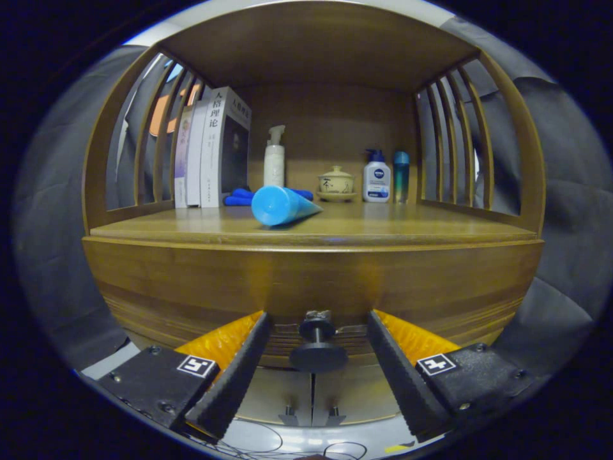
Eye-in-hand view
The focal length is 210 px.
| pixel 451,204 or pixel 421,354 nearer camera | Pixel 421,354 |
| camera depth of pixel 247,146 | 42.7 centimetres |
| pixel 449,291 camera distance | 13.0 centimetres |
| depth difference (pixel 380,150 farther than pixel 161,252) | 27.8 centimetres |
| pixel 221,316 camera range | 14.1 centimetres |
